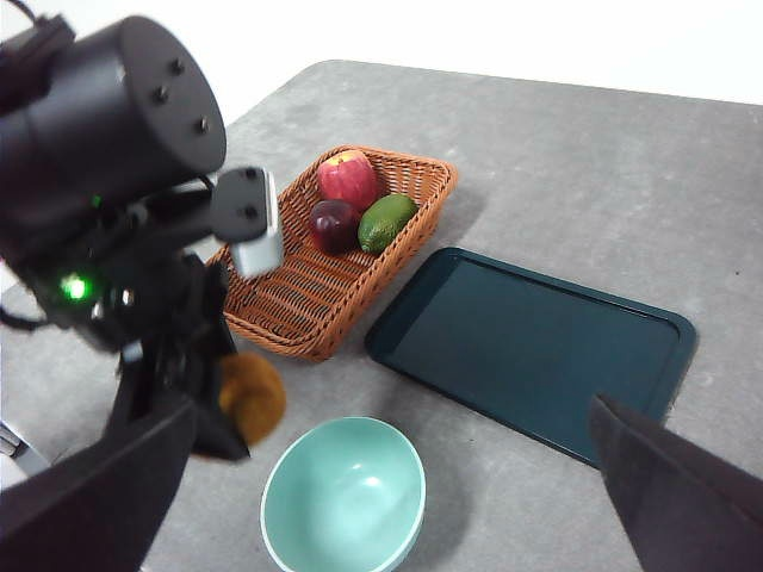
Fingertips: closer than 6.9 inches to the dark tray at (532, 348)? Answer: No.
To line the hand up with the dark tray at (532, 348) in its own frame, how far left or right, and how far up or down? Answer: Right: 5.0 inches / down: 6.2 inches.
